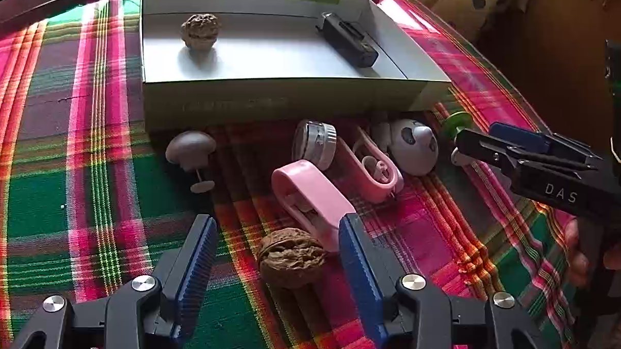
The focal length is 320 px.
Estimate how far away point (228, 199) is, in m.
0.159
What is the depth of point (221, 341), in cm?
11.2
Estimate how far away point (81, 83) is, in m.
0.183
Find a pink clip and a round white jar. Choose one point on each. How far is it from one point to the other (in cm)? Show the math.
Pink clip: at (314, 204), depth ≈ 14.1 cm
Round white jar: at (316, 140), depth ≈ 16.8 cm
Gap across the image ≈ 3.0 cm
Depth gap = 16.8 - 14.1 = 2.7 cm
Straight-line distance = sqrt(gap across the image^2 + depth gap^2) = sqrt(3.0^2 + 2.7^2) = 4.0 cm
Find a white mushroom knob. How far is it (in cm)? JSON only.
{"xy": [191, 152], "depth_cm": 14.8}
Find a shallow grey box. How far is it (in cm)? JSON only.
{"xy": [277, 96], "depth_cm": 18.2}
